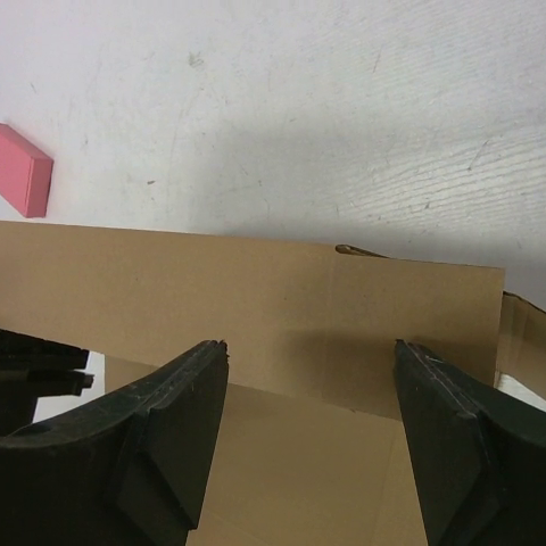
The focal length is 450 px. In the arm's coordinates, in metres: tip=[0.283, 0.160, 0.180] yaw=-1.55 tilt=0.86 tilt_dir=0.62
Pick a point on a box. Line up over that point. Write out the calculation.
Box: at (311, 469)
Going straight down, the gripper lands at: (333, 314)
Error right in the picture ≈ -0.104 m
Error up in the picture ≈ -0.187 m
Picture right, in the arm's axes = (cos(yaw), sin(yaw)) = (cos(-1.55), sin(-1.55)) = (0.021, -1.000)
Picture up, in the arm's axes = (-sin(yaw), cos(yaw)) = (1.000, 0.021)
Move = error right × picture right + error up × picture up = -0.104 × (0.021, -1.000) + (-0.187) × (1.000, 0.021) = (-0.189, 0.100) m
New position = tip + move = (0.283, 0.160) + (-0.189, 0.100) = (0.094, 0.260) m
Length of the move = √((-0.189)² + 0.100²) = 0.214 m
Lined up before the move (within 0.02 m)? 0.214 ≥ 0.02, so no
